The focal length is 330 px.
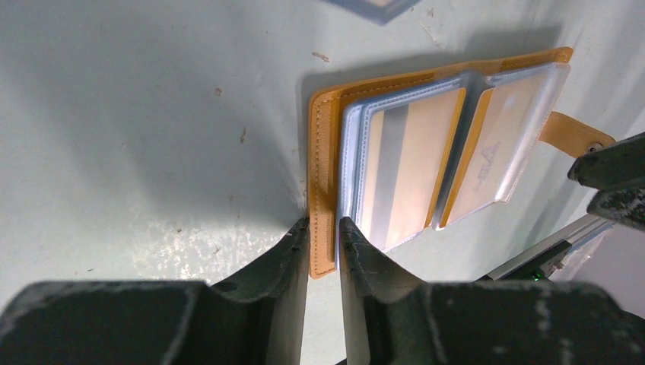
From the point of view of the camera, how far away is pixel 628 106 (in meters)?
0.293

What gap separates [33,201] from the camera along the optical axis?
8.8 centimetres

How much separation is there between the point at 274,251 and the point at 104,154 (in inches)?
2.20

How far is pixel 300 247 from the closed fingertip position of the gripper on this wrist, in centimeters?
3.1

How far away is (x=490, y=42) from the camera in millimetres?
151

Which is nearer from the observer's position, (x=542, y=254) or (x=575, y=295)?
(x=575, y=295)

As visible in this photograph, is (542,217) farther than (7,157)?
Yes

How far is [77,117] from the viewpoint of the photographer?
8.3cm

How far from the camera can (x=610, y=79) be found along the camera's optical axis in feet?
0.793

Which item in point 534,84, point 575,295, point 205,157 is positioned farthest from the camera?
point 534,84

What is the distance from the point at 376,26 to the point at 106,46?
0.272 ft

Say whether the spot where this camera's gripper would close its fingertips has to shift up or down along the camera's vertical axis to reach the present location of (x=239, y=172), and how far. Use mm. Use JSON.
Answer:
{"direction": "up", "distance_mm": 23}

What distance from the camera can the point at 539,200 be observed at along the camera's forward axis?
12.05 inches

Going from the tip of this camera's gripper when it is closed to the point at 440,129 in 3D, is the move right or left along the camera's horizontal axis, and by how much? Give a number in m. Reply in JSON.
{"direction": "right", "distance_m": 0.053}

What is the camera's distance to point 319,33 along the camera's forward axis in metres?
0.105

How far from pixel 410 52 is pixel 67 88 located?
11.3cm

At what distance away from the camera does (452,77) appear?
0.140 metres

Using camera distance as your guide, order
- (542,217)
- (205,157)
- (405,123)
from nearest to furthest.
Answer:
(205,157) → (405,123) → (542,217)

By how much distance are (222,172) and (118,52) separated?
47 millimetres

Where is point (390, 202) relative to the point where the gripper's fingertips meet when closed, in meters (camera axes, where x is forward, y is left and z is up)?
(0.007, -0.033, 0.010)

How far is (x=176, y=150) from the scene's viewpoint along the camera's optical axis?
0.334 feet

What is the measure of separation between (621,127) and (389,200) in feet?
1.012

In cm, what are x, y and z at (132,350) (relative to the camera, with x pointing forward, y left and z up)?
(3.0, 1.8, -1.5)

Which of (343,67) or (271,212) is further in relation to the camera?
(271,212)

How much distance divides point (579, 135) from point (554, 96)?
3.3 cm

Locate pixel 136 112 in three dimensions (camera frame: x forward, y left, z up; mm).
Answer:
(90, 52, 19)

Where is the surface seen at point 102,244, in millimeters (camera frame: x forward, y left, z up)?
(105, 72, -20)
